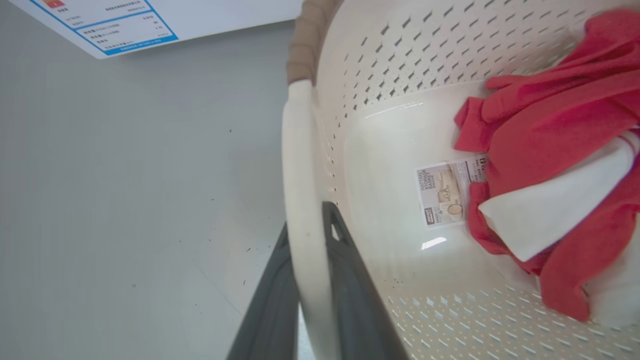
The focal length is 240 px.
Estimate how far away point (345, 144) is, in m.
0.217
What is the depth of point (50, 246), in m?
0.223
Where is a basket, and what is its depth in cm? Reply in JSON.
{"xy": [392, 58], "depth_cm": 15.9}
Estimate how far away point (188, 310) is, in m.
0.219
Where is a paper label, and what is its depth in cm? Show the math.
Location: (445, 178)
Edges: (450, 161), (462, 221)
Span in the image = sqrt((462 - 450)^2 + (221 - 161)^2) = 61 px
Actual span ≈ 5.5 cm
Distance = focal length * actual span / span in the image = 240 * 5.5 / 61 = 21.6 cm
